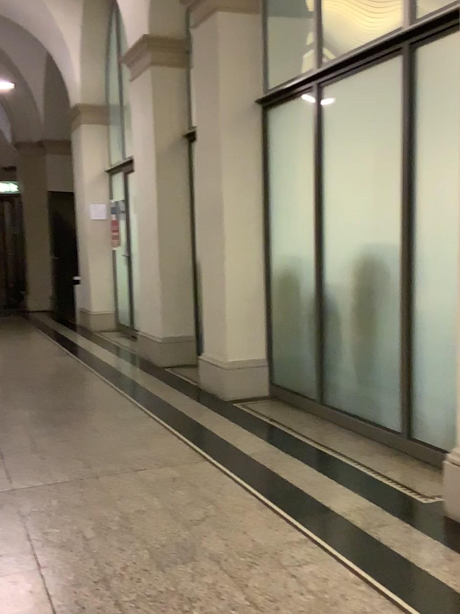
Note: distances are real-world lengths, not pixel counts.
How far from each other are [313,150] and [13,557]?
311 centimetres

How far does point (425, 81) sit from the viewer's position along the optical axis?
148 inches

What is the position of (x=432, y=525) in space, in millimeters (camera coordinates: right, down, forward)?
(820, 884, 3072)

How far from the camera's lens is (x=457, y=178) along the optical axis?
10.4 feet

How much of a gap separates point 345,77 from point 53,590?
325cm

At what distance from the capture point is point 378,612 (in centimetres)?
236

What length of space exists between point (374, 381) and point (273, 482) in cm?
102

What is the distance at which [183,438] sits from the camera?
176 inches

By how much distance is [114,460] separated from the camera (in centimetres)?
410

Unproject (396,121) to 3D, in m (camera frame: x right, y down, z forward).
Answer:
(0.86, -0.97, 3.99)

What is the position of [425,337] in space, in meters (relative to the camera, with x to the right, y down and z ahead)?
(1.00, 0.16, 3.90)

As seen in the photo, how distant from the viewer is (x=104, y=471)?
3.92 metres

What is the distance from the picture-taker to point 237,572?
106 inches

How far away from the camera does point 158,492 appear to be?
3576mm

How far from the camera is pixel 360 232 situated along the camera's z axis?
14.5 feet
